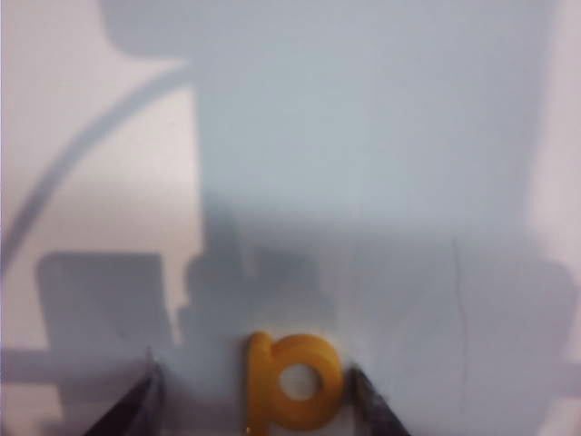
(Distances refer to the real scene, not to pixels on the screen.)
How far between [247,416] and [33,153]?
7.6 cm

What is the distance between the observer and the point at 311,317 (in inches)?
3.82

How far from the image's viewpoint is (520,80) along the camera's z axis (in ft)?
0.262

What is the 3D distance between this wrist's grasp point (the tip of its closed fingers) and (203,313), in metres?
0.019

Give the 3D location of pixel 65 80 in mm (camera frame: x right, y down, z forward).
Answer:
(-45, -27, 82)

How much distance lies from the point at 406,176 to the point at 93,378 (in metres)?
0.090

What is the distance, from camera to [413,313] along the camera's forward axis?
9.6cm

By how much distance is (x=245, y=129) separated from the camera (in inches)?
3.30

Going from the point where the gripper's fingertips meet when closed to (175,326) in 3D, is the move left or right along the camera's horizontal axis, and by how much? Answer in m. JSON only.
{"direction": "left", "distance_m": 0.020}

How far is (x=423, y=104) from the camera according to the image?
0.082 meters

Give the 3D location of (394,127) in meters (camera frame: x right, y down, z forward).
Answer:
(0.020, -0.018, 0.083)

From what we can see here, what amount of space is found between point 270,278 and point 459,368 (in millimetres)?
51

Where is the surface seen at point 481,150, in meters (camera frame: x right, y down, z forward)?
(0.038, -0.013, 0.084)

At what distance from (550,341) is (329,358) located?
0.172ft

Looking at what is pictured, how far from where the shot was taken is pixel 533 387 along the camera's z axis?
0.333 feet

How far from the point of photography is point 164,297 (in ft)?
0.316

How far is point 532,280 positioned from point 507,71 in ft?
0.150

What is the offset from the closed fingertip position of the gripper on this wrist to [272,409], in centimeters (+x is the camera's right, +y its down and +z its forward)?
(0.3, 0.9, 0.3)

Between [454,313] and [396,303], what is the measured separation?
0.54 inches

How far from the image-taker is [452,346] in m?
0.098

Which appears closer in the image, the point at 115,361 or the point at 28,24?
the point at 28,24

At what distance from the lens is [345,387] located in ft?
0.337

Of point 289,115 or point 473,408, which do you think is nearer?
point 289,115

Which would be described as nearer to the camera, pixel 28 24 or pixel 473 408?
pixel 28 24
